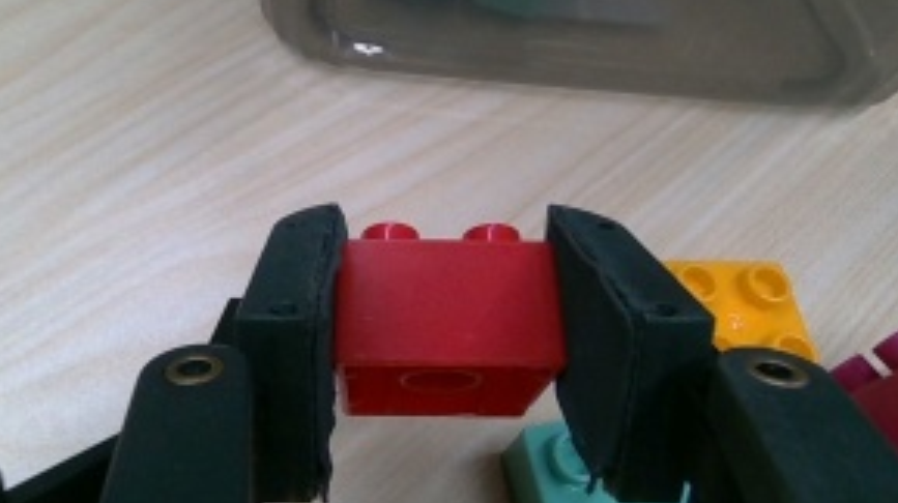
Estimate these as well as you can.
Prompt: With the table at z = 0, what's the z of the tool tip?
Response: 0.047m.

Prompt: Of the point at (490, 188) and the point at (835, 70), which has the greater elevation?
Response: The point at (835, 70).

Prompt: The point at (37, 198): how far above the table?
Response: 0.000m.

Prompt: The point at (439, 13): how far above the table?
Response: 0.025m.

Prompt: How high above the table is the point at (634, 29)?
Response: 0.027m.

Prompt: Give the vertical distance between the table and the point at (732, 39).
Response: 0.028m.

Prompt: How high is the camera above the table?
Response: 0.146m.

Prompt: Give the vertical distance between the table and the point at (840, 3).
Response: 0.043m.

